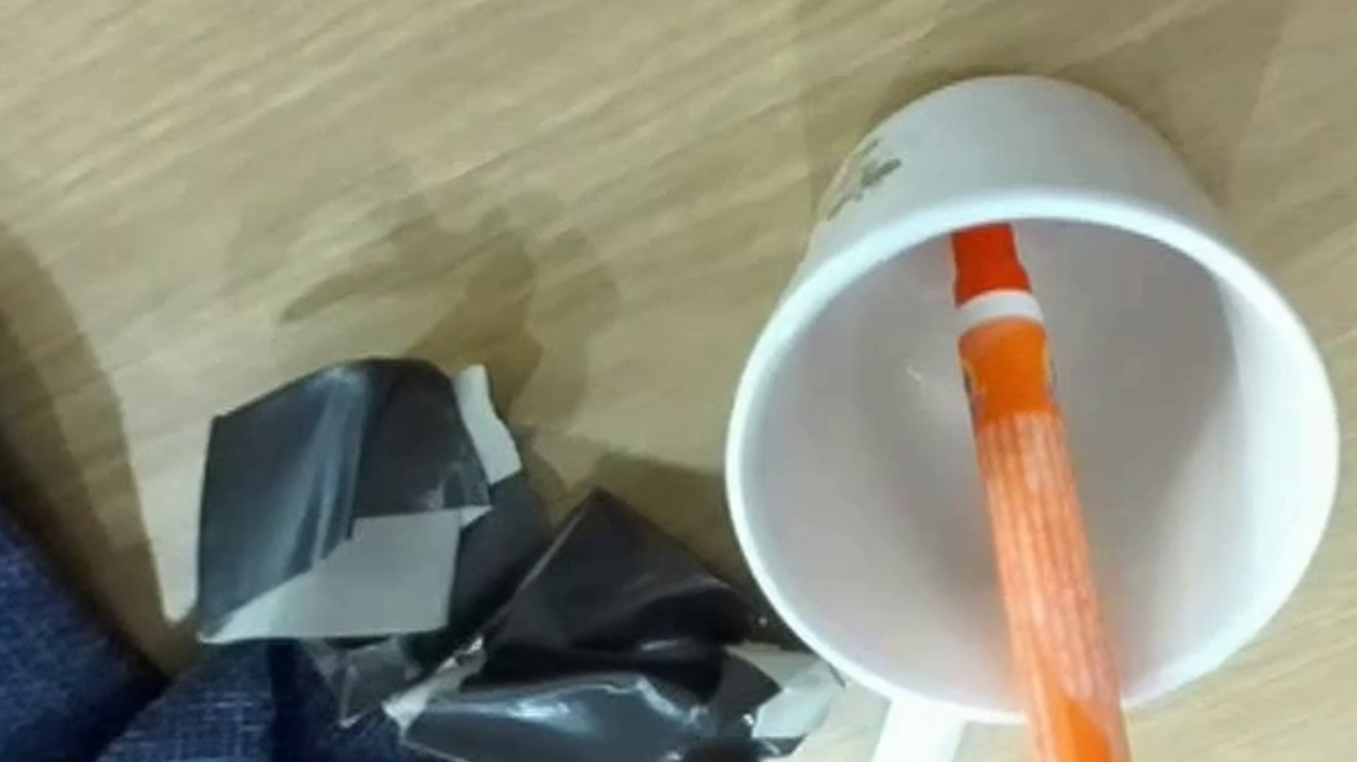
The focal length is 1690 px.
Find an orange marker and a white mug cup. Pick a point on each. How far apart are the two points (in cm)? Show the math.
Orange marker: at (1003, 339), depth ≈ 29.2 cm
White mug cup: at (1196, 397), depth ≈ 30.0 cm
Offset across the image ≈ 3.6 cm
Depth offset = 30.0 - 29.2 = 0.8 cm
Distance = sqrt(offset across the image^2 + depth offset^2) = sqrt(3.6^2 + 0.8^2) = 3.7 cm
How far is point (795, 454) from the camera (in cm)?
26.9
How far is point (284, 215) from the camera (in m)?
0.324
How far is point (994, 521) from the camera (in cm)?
28.7
